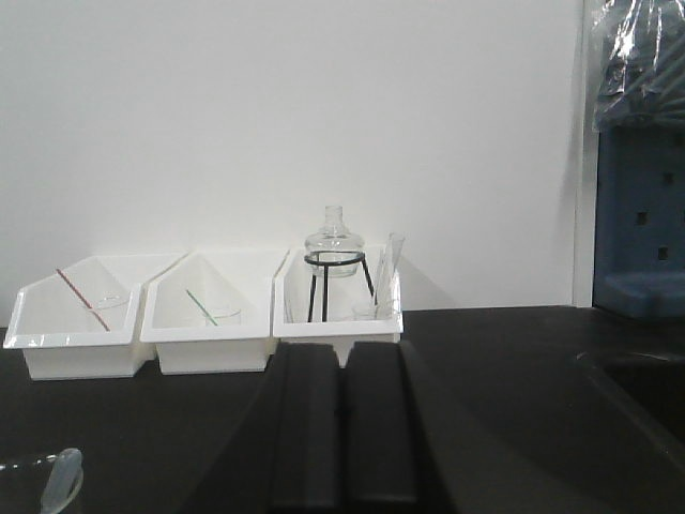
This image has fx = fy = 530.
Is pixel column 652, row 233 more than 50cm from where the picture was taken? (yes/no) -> yes
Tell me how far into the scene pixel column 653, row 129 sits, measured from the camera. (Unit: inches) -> 29.5in
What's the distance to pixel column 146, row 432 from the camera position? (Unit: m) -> 0.520m
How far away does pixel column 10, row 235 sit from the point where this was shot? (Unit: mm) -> 825mm
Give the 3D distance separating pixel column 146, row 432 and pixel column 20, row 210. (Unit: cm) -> 48.4cm
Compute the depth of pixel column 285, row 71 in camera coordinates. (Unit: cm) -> 77.4cm
